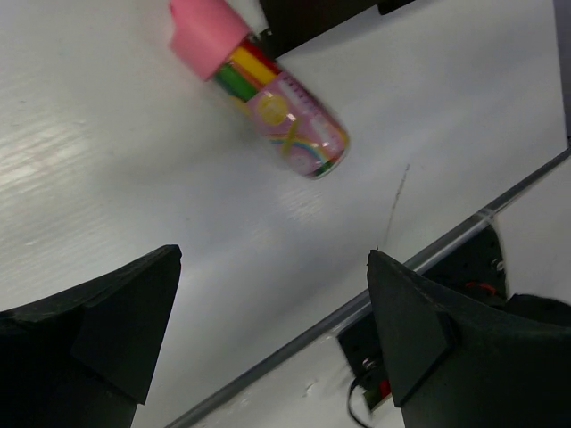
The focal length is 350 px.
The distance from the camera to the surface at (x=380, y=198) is 11.9 inches.
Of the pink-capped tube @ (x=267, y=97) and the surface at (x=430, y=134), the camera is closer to the pink-capped tube @ (x=267, y=97).
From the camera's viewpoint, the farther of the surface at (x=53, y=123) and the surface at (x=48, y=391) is the surface at (x=53, y=123).
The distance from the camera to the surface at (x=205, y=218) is 9.7 inches.
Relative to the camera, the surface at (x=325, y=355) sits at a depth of 12.2 inches.
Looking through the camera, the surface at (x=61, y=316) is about 2.9 inches away.
